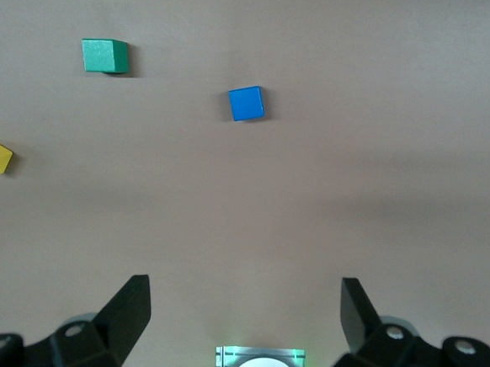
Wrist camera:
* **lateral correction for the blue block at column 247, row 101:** left
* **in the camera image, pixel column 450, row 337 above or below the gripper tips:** below
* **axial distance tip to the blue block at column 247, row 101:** 37.3 centimeters
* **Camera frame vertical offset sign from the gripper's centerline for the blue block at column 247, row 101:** up
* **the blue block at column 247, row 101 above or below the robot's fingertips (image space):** above
